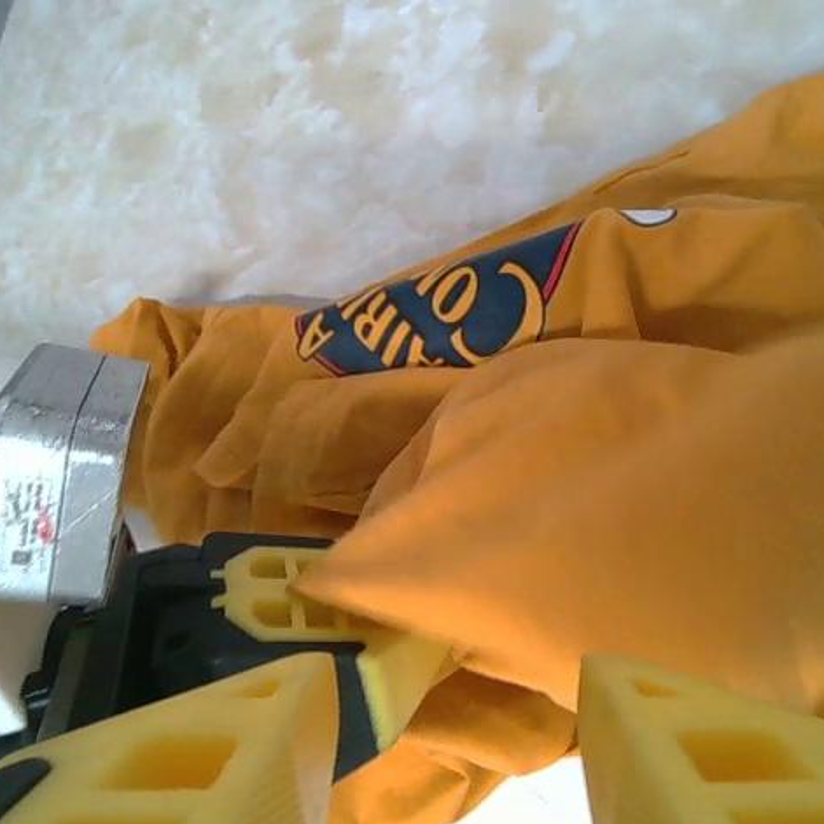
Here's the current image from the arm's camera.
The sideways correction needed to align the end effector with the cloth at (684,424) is 6.2 cm right.
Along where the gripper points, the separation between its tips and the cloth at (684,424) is 9.9 cm.
